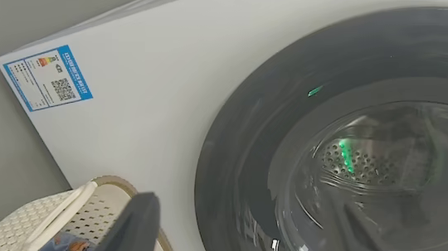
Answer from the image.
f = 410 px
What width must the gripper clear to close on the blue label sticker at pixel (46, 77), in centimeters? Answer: 6.2 centimeters
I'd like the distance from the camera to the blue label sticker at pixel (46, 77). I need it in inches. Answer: The depth is 18.4 inches.
